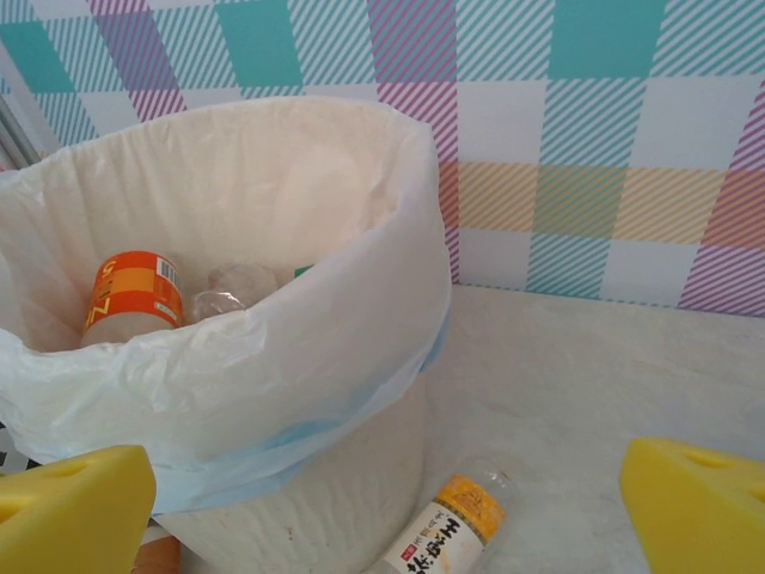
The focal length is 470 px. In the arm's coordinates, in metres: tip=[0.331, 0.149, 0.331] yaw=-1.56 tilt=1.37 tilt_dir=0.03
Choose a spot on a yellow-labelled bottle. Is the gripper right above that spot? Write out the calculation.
Yellow-labelled bottle: pixel (448, 532)
Going straight down, the gripper lands: below the picture
Offset right in the picture: about 0.021 m
Offset up in the picture: about 0.103 m
Picture right, in the arm's axes = (cos(yaw), sin(yaw)) = (cos(-1.56), sin(-1.56)) = (0.011, -1.000)
Picture up, in the arm's axes = (-sin(yaw), cos(yaw)) = (1.000, 0.011)
Move = offset right * picture right + offset up * picture up = 0.021 * (0.011, -1.000) + 0.103 * (1.000, 0.011) = (0.103, -0.020) m
Goal = tip + move = (0.331, 0.149) + (0.103, -0.020) = (0.434, 0.129) m
Distance to move = sqrt(0.103^2 + (-0.020)^2) = 0.105 m
Lined up (within 0.02 m)? 0.105 >= 0.02, so no
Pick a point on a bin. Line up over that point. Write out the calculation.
Bin: pixel (238, 359)
Going straight down, the gripper lands: below the picture
Offset right in the picture: about -0.052 m
Offset up in the picture: about 0.060 m
Picture right, in the arm's axes = (cos(yaw), sin(yaw)) = (cos(-1.56), sin(-1.56)) = (0.011, -1.000)
Picture up, in the arm's axes = (-sin(yaw), cos(yaw)) = (1.000, 0.011)
Move = offset right * picture right + offset up * picture up = -0.052 * (0.011, -1.000) + 0.060 * (1.000, 0.011) = (0.059, 0.053) m
Goal = tip + move = (0.331, 0.149) + (0.059, 0.053) = (0.390, 0.202) m
Distance to move = sqrt(0.059^2 + 0.053^2) = 0.079 m
Lined up to begin with (within 0.02 m)? 0.079 >= 0.02, so no
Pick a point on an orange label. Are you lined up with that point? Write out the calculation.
Orange label: pixel (130, 294)
Going straight down, the gripper lands: below the picture
Offset right in the picture: about -0.166 m
Offset up in the picture: about 0.177 m
Picture right, in the arm's axes = (cos(yaw), sin(yaw)) = (cos(-1.56), sin(-1.56)) = (0.011, -1.000)
Picture up, in the arm's axes = (-sin(yaw), cos(yaw)) = (1.000, 0.011)
Move = offset right * picture right + offset up * picture up = -0.166 * (0.011, -1.000) + 0.177 * (1.000, 0.011) = (0.175, 0.168) m
Goal = tip + move = (0.331, 0.149) + (0.175, 0.168) = (0.506, 0.317) m
Distance to move = sqrt(0.175^2 + 0.168^2) = 0.243 m
Lined up (within 0.02 m)? 0.243 >= 0.02, so no
